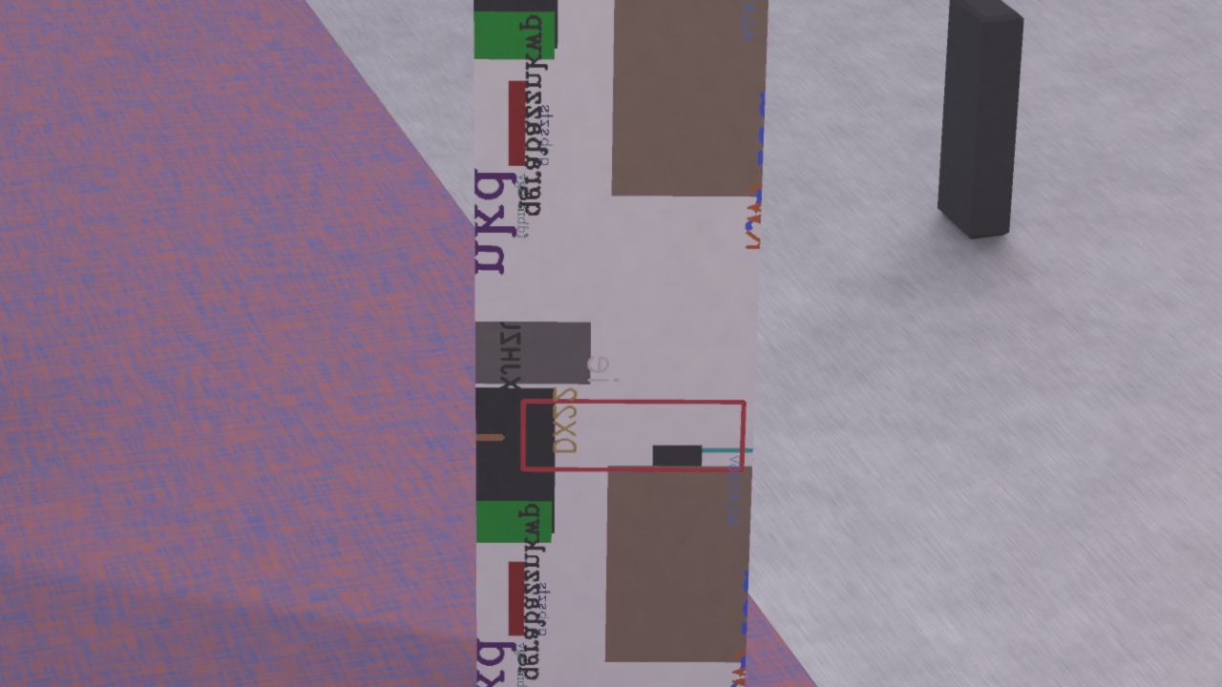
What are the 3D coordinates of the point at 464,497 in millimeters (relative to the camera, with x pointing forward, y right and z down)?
(987, -43, 46)

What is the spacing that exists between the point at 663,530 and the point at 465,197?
2.44 metres

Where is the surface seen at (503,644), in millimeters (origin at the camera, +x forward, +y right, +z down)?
(681, -22, 61)

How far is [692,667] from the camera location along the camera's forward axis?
684 mm

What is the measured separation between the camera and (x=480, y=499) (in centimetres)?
66.6

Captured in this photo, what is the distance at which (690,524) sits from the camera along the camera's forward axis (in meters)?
0.67

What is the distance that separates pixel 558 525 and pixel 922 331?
2.19 meters

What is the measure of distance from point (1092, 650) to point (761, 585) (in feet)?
0.81

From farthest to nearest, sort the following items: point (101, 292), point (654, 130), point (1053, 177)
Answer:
point (1053, 177)
point (101, 292)
point (654, 130)

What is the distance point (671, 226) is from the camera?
642mm

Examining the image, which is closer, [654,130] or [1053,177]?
[654,130]

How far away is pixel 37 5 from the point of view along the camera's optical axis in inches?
54.30

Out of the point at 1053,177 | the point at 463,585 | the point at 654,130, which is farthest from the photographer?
the point at 1053,177

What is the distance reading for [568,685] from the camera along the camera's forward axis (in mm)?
685

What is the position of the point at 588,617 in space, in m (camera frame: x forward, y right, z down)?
(0.678, -0.005, 0.056)

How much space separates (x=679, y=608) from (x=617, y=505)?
0.088 feet

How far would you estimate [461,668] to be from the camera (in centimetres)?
89.7

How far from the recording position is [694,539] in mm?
671

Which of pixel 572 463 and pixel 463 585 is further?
pixel 463 585

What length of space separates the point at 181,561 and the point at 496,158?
0.34 m

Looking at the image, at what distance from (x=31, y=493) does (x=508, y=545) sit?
0.35m

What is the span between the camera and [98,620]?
0.92 meters
